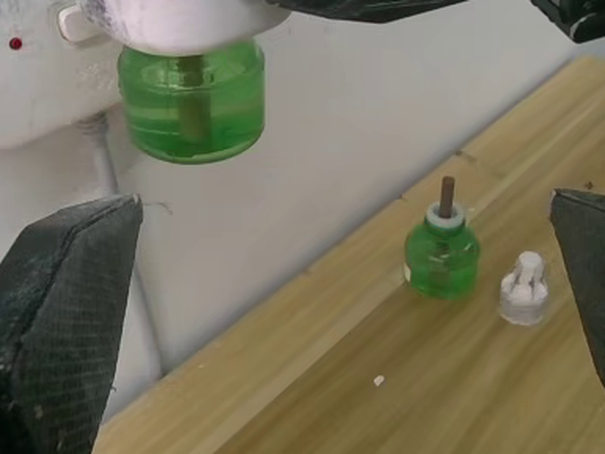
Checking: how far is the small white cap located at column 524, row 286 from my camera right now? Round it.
0.34 metres
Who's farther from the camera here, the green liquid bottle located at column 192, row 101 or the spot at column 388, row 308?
the spot at column 388, row 308
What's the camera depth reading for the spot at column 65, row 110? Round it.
0.20 metres
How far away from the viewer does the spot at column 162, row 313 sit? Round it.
0.33 metres
